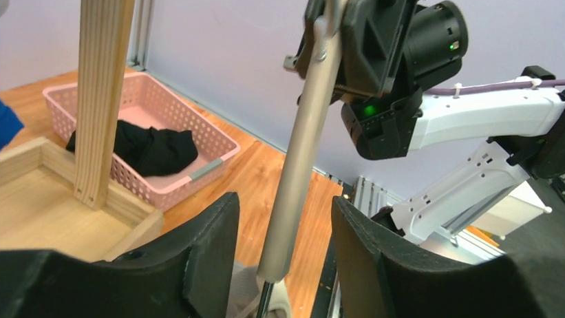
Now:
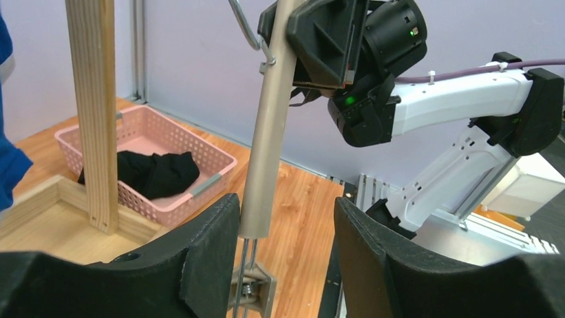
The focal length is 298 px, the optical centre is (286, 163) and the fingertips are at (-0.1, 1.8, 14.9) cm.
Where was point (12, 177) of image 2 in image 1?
out of view
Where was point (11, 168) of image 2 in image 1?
out of view
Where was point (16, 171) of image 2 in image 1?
[2, 134]
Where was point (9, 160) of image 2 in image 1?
out of view
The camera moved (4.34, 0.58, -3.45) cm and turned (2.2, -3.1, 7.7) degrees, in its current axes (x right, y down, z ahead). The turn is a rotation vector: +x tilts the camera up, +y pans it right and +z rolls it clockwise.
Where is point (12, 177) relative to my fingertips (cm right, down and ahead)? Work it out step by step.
Same point in image 1: out of view, so can't triangulate
Estimated depth ≈ 24.7 cm
Right of the camera ≈ -23.1 cm
Down from the camera ≈ 1.2 cm
From the fingertips = (right, down, depth) − fingertips = (-23.1, 1.2, 24.7) − (-0.1, 1.8, 14.9) = (-23.0, -0.6, 9.8) cm
Would closing now pinch that exact spot? no
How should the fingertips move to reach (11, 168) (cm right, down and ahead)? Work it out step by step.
Same point in image 1: out of view, so can't triangulate
Estimated depth ≈ 24.8 cm
Right of the camera ≈ -23.3 cm
Down from the camera ≈ 0.4 cm
From the fingertips = (right, down, depth) − fingertips = (-23.3, 0.4, 24.8) − (-0.1, 1.8, 14.9) = (-23.2, -1.4, 9.9) cm
Would closing now pinch that exact spot? no
